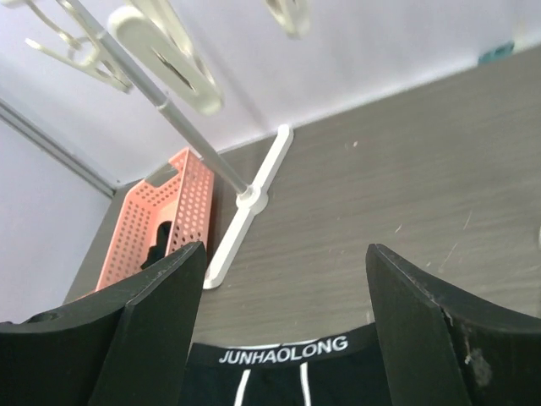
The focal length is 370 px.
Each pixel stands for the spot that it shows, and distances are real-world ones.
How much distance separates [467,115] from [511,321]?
59.9cm

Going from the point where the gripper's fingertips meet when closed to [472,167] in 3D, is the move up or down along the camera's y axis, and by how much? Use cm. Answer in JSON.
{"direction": "up", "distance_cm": 7.1}

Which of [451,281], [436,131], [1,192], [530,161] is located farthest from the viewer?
[1,192]

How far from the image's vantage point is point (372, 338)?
0.44 m

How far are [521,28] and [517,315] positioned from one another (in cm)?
72.1

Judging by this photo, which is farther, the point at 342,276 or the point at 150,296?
the point at 342,276

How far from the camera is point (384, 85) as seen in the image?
71.3 centimetres

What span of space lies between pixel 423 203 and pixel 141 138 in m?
0.70

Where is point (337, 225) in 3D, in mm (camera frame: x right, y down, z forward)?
(108, 36, 580)

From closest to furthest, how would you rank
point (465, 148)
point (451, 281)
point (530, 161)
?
point (451, 281)
point (530, 161)
point (465, 148)

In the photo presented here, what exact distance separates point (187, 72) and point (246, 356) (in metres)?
0.46

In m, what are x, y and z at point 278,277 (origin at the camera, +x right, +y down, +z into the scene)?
(0.014, 0.119, 0.579)

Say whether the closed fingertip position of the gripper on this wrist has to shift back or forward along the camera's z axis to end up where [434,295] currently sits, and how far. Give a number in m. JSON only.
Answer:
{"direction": "back", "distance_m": 0.061}

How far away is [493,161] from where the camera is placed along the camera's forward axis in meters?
0.50

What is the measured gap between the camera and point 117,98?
0.84m

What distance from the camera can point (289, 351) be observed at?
1.605 ft

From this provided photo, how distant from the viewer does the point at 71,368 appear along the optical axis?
0.06 meters

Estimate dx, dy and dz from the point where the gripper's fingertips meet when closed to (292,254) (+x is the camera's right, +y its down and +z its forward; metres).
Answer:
(0.031, 0.063, 0.443)

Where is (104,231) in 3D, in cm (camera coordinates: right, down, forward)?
(-42.5, 7.3, 96.0)

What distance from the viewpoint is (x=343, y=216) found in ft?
1.91

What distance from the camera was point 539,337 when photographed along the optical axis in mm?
45

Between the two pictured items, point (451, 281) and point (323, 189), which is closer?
point (451, 281)

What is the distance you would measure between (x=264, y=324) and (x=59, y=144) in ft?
2.53

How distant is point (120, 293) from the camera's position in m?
0.10

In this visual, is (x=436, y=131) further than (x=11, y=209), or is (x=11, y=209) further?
(x=11, y=209)

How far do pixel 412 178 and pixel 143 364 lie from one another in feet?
1.75

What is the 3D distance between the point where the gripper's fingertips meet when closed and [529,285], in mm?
378
